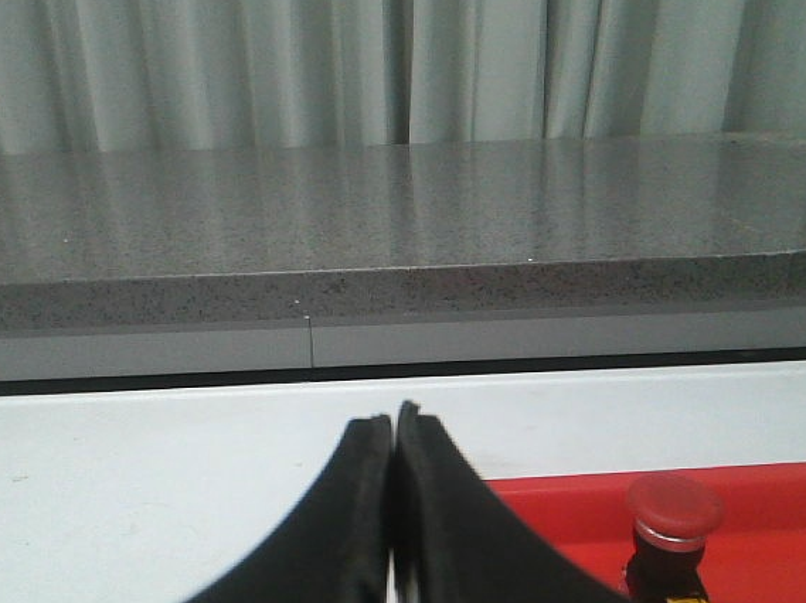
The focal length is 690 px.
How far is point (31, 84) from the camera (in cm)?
101.2
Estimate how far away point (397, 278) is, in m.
0.539
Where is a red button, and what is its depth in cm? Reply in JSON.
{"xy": [673, 528], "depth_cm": 28.2}
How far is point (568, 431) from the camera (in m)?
0.495
